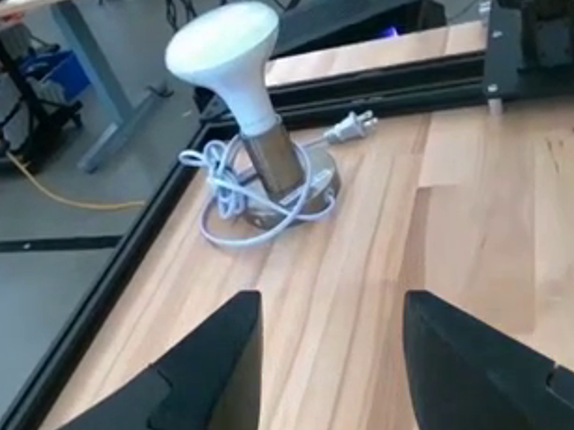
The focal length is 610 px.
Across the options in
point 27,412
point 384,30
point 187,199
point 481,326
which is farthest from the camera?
point 384,30

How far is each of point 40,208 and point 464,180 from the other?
8.227ft

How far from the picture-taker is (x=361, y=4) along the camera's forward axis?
133.4 centimetres

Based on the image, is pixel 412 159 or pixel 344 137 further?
pixel 344 137

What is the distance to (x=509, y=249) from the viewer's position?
0.425m

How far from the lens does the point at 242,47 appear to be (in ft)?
1.472

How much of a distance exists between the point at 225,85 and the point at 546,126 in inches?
10.80

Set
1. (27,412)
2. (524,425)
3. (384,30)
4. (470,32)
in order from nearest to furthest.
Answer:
(524,425), (27,412), (470,32), (384,30)

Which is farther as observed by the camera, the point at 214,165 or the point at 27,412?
the point at 214,165

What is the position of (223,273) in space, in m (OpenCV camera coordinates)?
(-0.054, 0.050, 0.510)

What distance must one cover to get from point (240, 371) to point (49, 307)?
7.186ft

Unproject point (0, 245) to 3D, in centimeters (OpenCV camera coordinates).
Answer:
(-120.8, 13.1, 253.7)

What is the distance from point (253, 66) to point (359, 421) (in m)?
0.267

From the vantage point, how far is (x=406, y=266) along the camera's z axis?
17.60 inches

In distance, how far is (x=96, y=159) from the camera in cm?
282.0

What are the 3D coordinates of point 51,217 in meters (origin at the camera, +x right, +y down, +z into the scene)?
(-1.010, 0.012, 2.583)

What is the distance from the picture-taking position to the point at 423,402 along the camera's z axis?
95 millimetres

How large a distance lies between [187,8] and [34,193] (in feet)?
4.377

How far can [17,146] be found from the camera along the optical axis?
9.426ft

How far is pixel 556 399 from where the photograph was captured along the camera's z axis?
2.62 inches

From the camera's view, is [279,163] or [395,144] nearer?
[279,163]

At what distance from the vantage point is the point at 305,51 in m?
1.278

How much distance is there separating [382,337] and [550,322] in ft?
0.343
